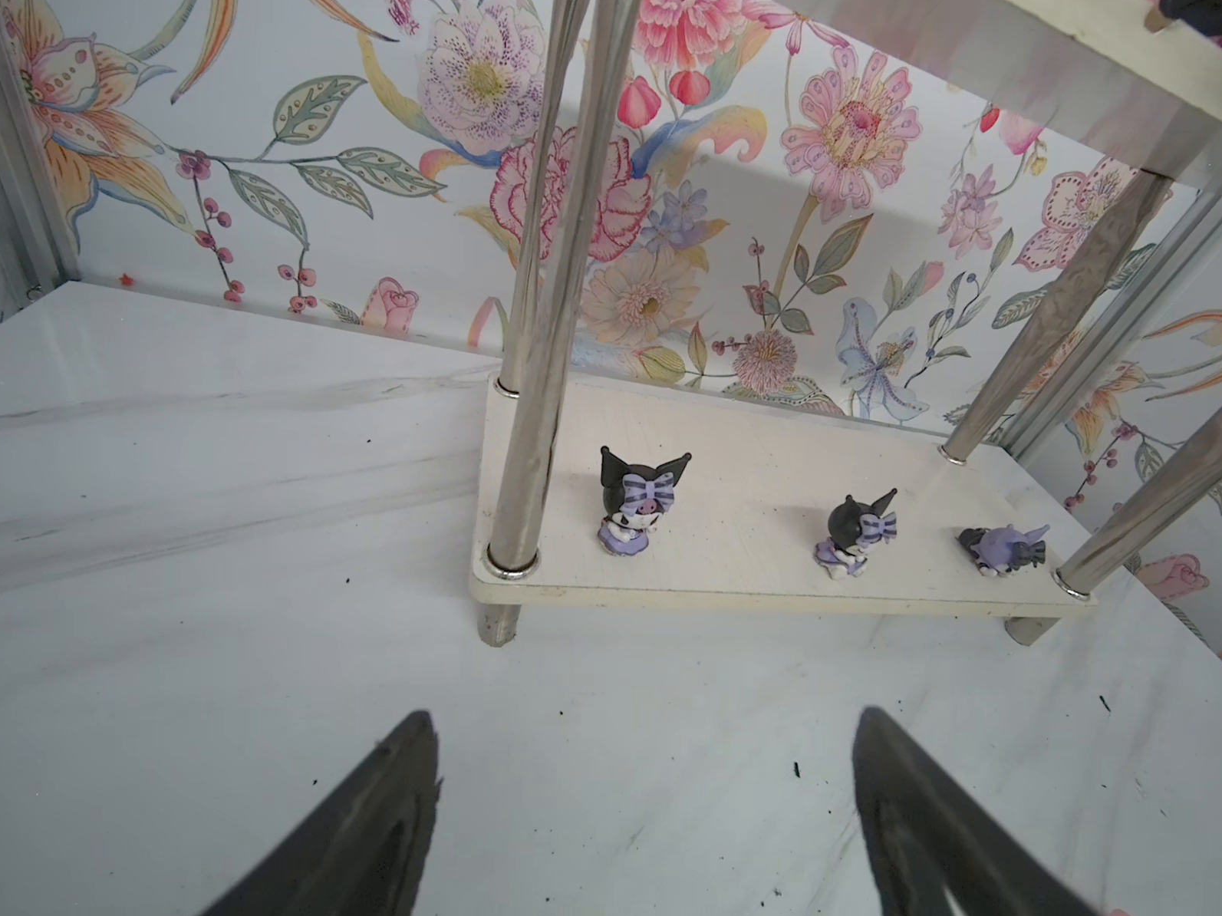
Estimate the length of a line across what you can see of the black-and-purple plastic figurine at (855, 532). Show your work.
True size ≈ 6.8 cm
Edges: (823, 567), (895, 489)
Size in pixels = √((895 - 823)² + (567 - 489)²) = 106 px
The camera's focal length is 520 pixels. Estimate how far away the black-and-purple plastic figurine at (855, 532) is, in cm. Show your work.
Depth = focal length · true size / size in pixels = 520 · 6.8 / 106 = 33.4 cm
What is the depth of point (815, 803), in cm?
30.1
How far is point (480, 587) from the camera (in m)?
0.27
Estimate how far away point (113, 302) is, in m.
0.44
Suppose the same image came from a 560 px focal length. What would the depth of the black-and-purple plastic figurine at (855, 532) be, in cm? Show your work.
Depth = focal length · true size / size in pixels = 560 · 6.8 / 106 = 35.9 cm
